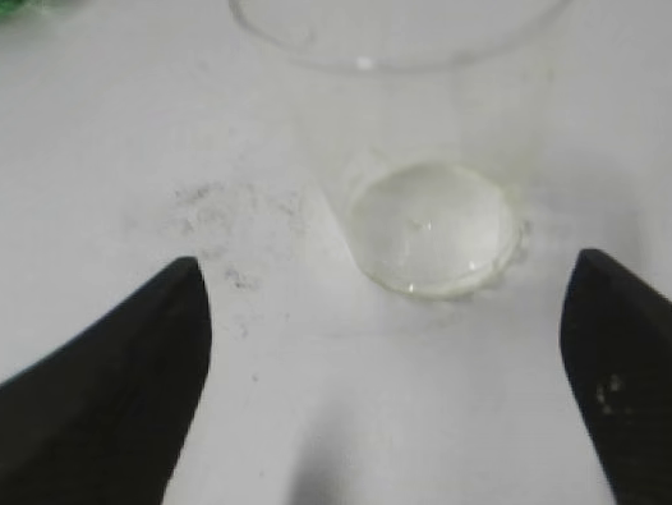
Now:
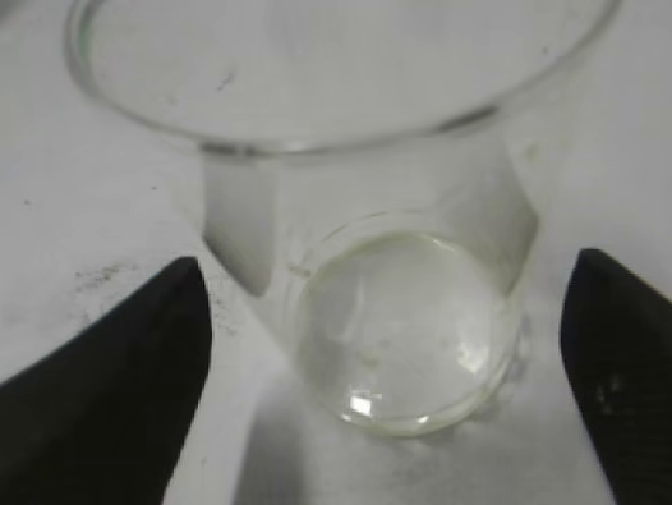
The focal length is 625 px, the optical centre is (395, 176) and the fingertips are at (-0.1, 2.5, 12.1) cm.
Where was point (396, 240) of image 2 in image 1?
[428, 167]
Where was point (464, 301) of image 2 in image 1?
[478, 206]
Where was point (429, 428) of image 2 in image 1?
[454, 293]
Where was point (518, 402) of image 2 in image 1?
[520, 278]
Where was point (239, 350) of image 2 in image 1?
[308, 243]
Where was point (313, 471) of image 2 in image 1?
[368, 320]
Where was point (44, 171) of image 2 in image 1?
[139, 117]
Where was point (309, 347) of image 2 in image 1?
[363, 238]
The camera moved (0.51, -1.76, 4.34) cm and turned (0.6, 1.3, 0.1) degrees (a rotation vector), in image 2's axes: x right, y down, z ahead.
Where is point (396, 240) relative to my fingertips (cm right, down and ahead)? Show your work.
Same point in image 1: (428, 167)
Lens distortion: small
Without the rotation = (428, 167) rotated by (-0.6, -1.3, -0.1) degrees = (414, 174)
Disparity in y = 174 - 240 = -66 px
Pixels from centre = 174 - 176 = -2 px
Depth = (focal length * move down - pixels from centre * move ahead) / disparity = (625 * (-1.76) - (-2) * 4.34) / (-66) = (-1100 - (-8.68)) / (-66) = -1091.32 / (-66) = 16.5 cm
Right of the camera = (x - centre x) * depth / focal length = (396 - 395) * 16.5 / 625 = 0.0 cm
Down from the camera = (y - centre y) * depth / focal length = (240 - 176) * 16.5 / 625 = 1.7 cm
Offset = (right, down, depth) - fingertips = (0.0, 1.7, 16.5) - (-0.1, 2.5, 12.1) = (0.1, -0.8, 4.4) cm
Would the fingertips close on that exact spot? no
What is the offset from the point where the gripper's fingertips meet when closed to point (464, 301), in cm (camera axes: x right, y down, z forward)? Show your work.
Same point in image 1: (478, 206)
Lens distortion: small
Without the rotation = (478, 206) rotated by (-0.6, -1.3, -0.1) degrees = (464, 212)
Disparity in y = 212 - 301 = -89 px
Pixels from centre = 212 - 176 = 36 px
Depth = (focal length * move down - pixels from centre * move ahead) / disparity = (625 * (-1.76) - 36 * 4.34) / (-89) = (-1100 - 156.24) / (-89) = -1256.24 / (-89) = 14.1 cm
Right of the camera = (x - centre x) * depth / focal length = (464 - 395) * 14.1 / 625 = 1.6 cm
Down from the camera = (y - centre y) * depth / focal length = (301 - 176) * 14.1 / 625 = 2.8 cm
Offset = (right, down, depth) - fingertips = (1.6, 2.8, 14.1) - (-0.1, 2.5, 12.1) = (1.7, 0.3, 2.0) cm
Would the fingertips close on that exact spot? no
